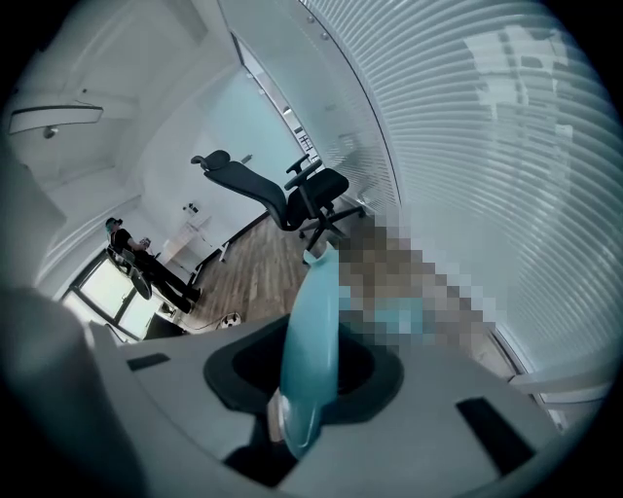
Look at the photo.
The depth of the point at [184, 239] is 195.8 cm.
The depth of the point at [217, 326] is 121.8 cm.
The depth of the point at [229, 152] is 195.0 cm.
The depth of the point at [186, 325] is 154.4 cm.
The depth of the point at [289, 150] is 216.9 cm.
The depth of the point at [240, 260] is 200.5 cm.
